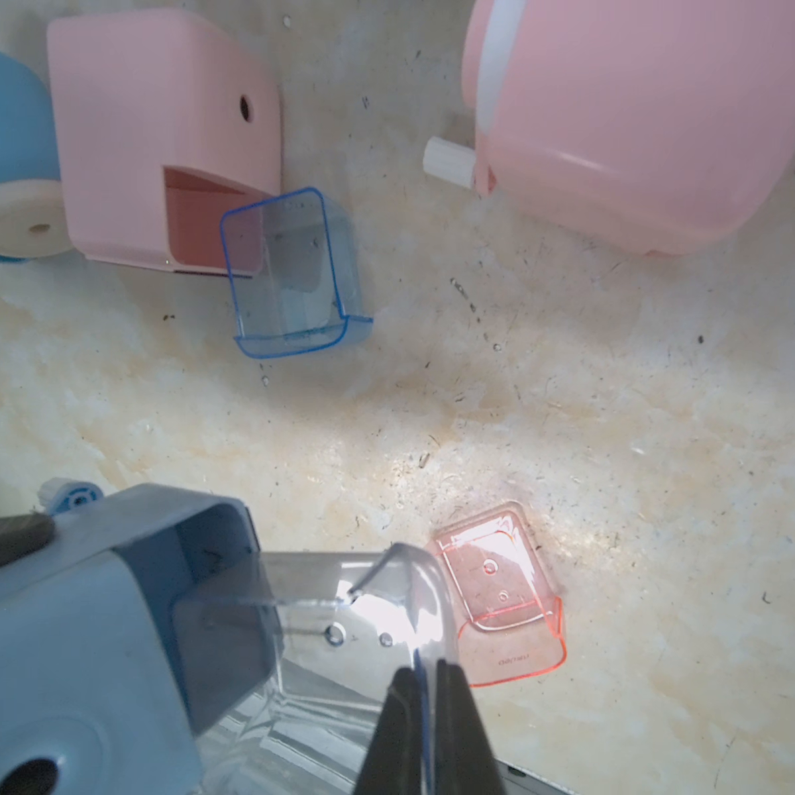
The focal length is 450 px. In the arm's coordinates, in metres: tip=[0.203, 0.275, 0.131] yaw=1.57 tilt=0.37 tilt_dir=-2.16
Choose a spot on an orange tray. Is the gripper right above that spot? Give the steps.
Orange tray: at (500, 605)
Going straight down, the gripper lands at: (513, 475)
Error right in the image ≈ -0.003 m
Error up in the image ≈ -0.064 m
Image right, in the arm's axes = (cos(yaw), sin(yaw)) = (cos(1.57), sin(1.57)) = (0.001, 1.000)
Image up, in the arm's axes = (-sin(yaw), cos(yaw)) = (-1.000, 0.001)
Move = error right * image right + error up * image up = -0.003 * (0.001, 1.000) + (-0.064) * (-1.000, 0.001) = (0.064, -0.003) m
Target = tip + move = (0.203, 0.275) + (0.064, -0.003) = (0.267, 0.272) m
Distance to move = sqrt(0.064^2 + (-0.003)^2) = 0.064 m
Lined up (within 0.02 m)? 0.064 >= 0.02, so no
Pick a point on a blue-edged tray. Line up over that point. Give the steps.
Blue-edged tray: at (293, 269)
Going straight down, the gripper lands at: (513, 475)
Error right in the image ≈ -0.104 m
Error up in the image ≈ 0.084 m
Image right, in the arm's axes = (cos(yaw), sin(yaw)) = (cos(1.57), sin(1.57)) = (0.001, 1.000)
Image up, in the arm's axes = (-sin(yaw), cos(yaw)) = (-1.000, 0.001)
Move = error right * image right + error up * image up = -0.104 * (0.001, 1.000) + 0.084 * (-1.000, 0.001) = (-0.084, -0.104) m
Target = tip + move = (0.203, 0.275) + (-0.084, -0.104) = (0.119, 0.171) m
Distance to move = sqrt((-0.084)^2 + (-0.104)^2) = 0.134 m
Lined up to begin with (within 0.02 m)? 0.134 >= 0.02, so no
